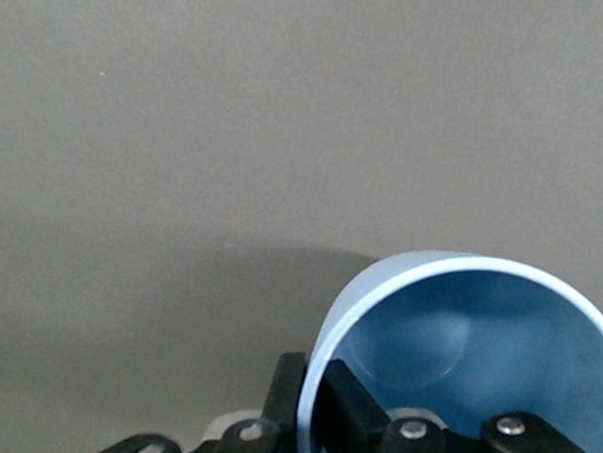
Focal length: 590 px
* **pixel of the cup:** (504,343)
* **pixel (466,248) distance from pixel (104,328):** 15.5cm
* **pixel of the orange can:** not in view
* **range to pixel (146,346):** 25.3cm
